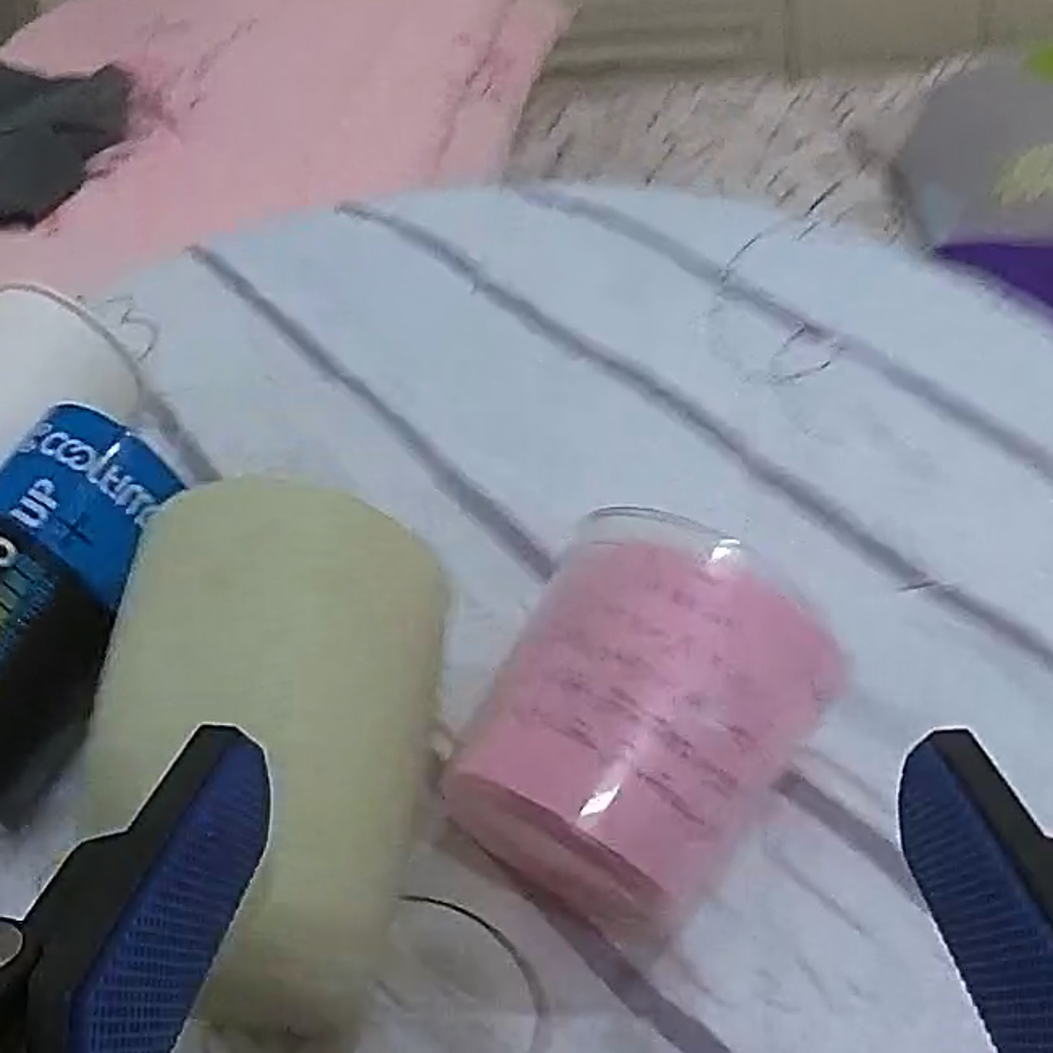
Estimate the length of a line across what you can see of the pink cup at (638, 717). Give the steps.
Real span ≈ 5.8 cm
Opposite edges: (517, 639), (764, 799)
Span in pixels = sqrt((764 - 517)^2 + (799 - 639)^2) = 294 px
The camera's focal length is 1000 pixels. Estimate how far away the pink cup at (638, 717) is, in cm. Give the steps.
Distance = focal length * real span / span in pixels = 1000 * 5.8 / 294 = 19.7 cm
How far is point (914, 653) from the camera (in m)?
0.237
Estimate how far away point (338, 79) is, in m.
1.031
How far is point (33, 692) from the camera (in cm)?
21.9
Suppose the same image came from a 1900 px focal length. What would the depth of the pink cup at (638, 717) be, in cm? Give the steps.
Distance = focal length * real span / span in pixels = 1900 * 5.8 / 294 = 37.5 cm
